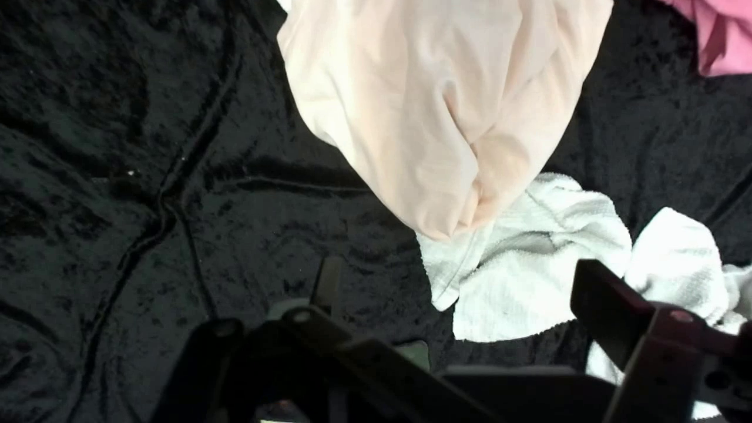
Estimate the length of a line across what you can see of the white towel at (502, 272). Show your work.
Actual span ≈ 18.7 cm
Edges: (435, 306), (617, 216)
Apparent span = √((617 - 435)² + (306 - 216)²) = 203 px
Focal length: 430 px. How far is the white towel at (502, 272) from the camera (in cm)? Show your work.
Distance from the camera = focal length · actual span / apparent span = 430 · 18.7 / 203 = 39.6 cm
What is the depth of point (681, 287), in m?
0.424
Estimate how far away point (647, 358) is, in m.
0.090
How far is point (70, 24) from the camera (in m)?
0.374
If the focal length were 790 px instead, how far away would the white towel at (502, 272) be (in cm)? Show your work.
Distance from the camera = focal length · actual span / apparent span = 790 · 18.7 / 203 = 72.8 cm
